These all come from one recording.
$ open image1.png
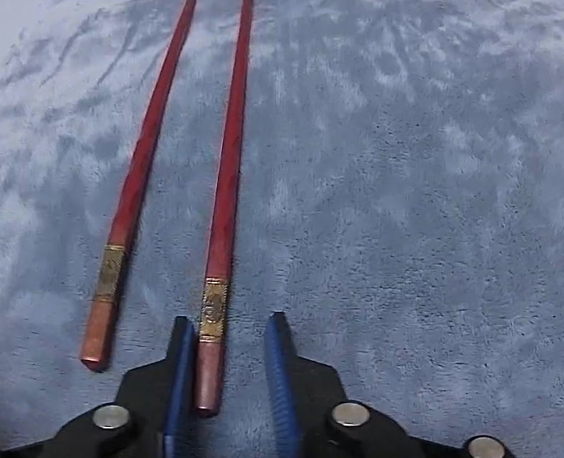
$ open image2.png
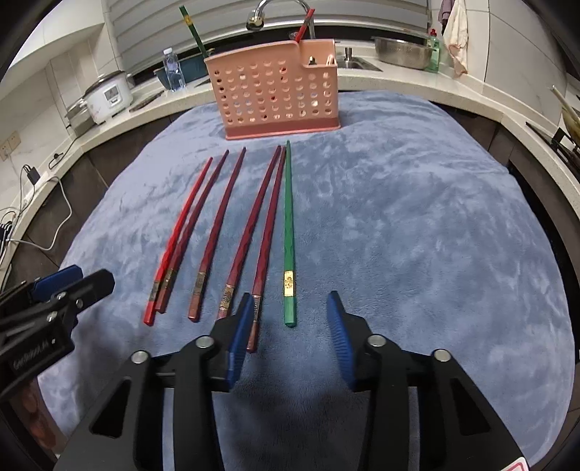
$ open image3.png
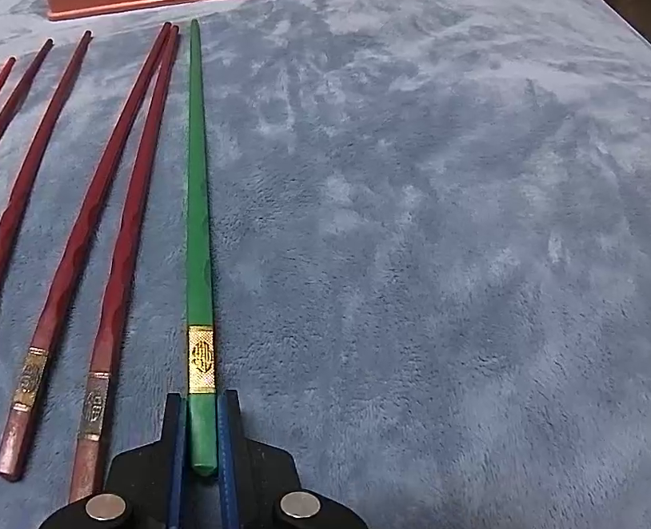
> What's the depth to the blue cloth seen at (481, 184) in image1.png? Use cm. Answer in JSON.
{"result_cm": 15.1}
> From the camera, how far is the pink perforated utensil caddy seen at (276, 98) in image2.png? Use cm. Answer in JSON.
{"result_cm": 27.1}
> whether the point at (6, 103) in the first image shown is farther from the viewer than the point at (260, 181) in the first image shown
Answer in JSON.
{"result": true}
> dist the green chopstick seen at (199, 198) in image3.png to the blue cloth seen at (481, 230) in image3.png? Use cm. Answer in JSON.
{"result_cm": 9.7}
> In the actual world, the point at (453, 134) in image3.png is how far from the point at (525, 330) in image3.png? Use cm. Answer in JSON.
{"result_cm": 8.9}
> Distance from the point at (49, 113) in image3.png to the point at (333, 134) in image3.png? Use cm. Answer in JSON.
{"result_cm": 13.0}
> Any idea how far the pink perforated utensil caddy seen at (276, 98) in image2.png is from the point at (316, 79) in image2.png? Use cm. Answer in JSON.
{"result_cm": 6.4}
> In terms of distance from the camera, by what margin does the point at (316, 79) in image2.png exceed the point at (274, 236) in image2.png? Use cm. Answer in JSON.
{"result_cm": 5.3}
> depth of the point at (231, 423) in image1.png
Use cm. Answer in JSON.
{"result_cm": 10.9}
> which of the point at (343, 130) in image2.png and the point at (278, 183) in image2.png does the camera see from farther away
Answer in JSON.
{"result": "point at (343, 130) in image2.png"}
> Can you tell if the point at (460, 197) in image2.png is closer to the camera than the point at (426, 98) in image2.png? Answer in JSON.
{"result": true}
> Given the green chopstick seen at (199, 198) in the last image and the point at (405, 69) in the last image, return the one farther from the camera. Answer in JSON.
{"result": "point at (405, 69) in the last image"}
